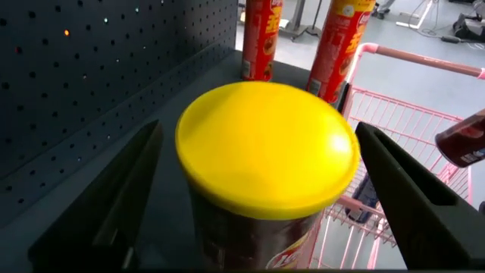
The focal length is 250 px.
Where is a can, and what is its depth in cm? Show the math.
Location: (255, 60)
Opposite edges: (244, 38), (276, 41)
Apparent size = sqrt((276 - 244)^2 + (41 - 38)^2) = 32 px
Real size: about 5.9 cm
Depth = focal length * real size / apparent size = 250 * 5.9 / 32 = 46.1 cm
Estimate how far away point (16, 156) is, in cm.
26.5
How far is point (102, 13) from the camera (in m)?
0.306
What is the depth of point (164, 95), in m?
0.456
